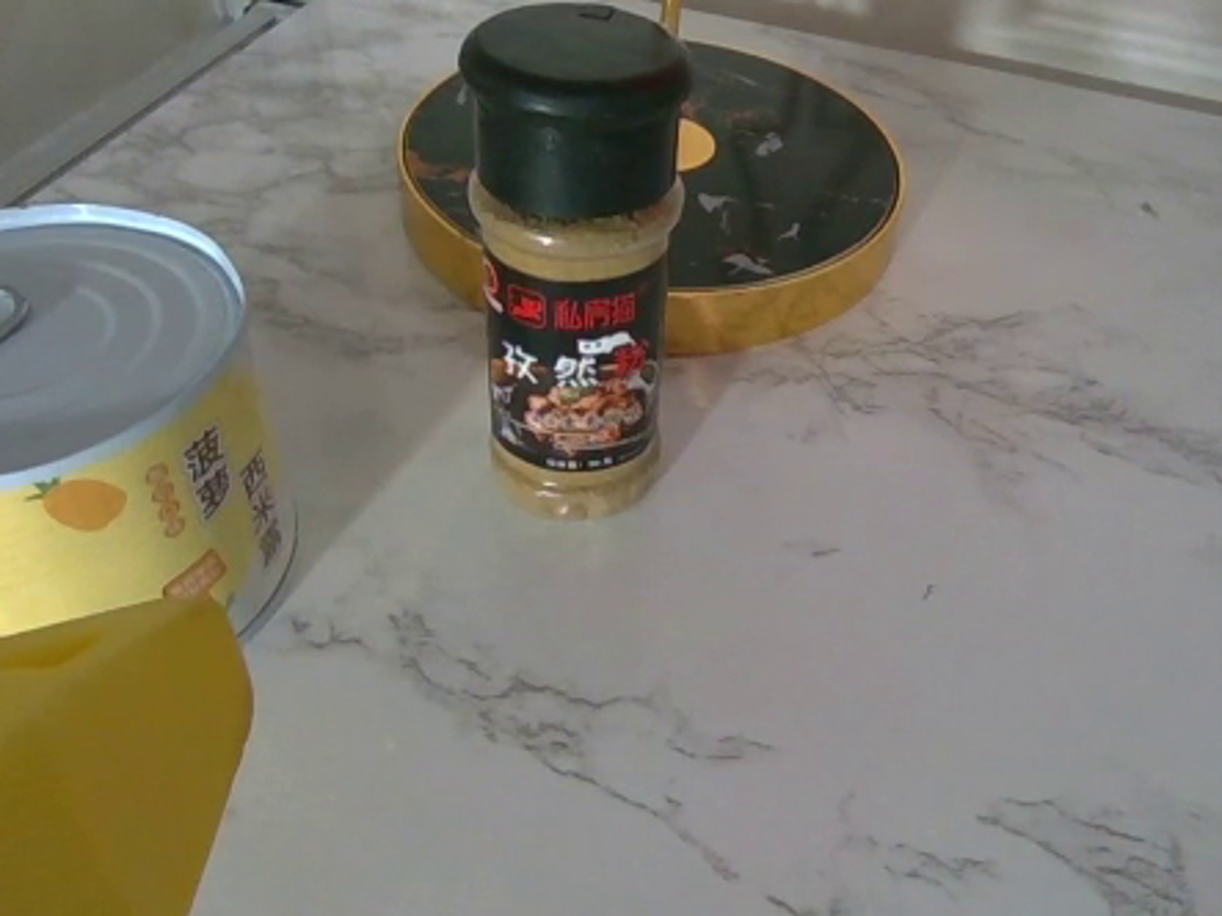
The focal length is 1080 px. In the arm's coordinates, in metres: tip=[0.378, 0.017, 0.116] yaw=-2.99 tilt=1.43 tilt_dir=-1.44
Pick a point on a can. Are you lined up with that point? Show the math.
Can: pixel (89, 467)
Where the gripper would land if it went straight down: below the image
Offset right in the image ≈ -0.101 m
Offset up in the image ≈ 0.056 m
Image right, in the arm's axes = (cos(yaw), sin(yaw)) = (cos(-2.99), sin(-2.99)) = (-0.989, -0.151)
Image up, in the arm's axes = (-sin(yaw), cos(yaw)) = (0.151, -0.989)
Move = offset right × image right + offset up × image up = -0.101 × (-0.989, -0.151) + 0.056 × (0.151, -0.989) = (0.108, -0.040) m
New position = tip + move = (0.378, 0.017) + (0.108, -0.040) = (0.486, -0.023) m
Length of the move = √(0.108² + (-0.040)²) = 0.115 m
Lined up (within 0.02 m)? 0.115 ≥ 0.02, so no
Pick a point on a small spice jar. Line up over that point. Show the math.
Small spice jar: pixel (577, 89)
Where the gripper would land if it went straight down: below the image
Offset right in the image ≈ -0.036 m
Offset up in the image ≈ 0.108 m
Image right, in the arm's axes = (cos(yaw), sin(yaw)) = (cos(-2.99), sin(-2.99)) = (-0.989, -0.151)
Image up, in the arm's axes = (-sin(yaw), cos(yaw)) = (0.151, -0.989)
Move = offset right × image right + offset up × image up = -0.036 × (-0.989, -0.151) + 0.108 × (0.151, -0.989) = (0.052, -0.101) m
New position = tip + move = (0.378, 0.017) + (0.052, -0.101) = (0.430, -0.084) m
Length of the move = √(0.052² + (-0.101)²) = 0.114 m
Lined up already (within 0.02 m)? 0.114 ≥ 0.02, so no
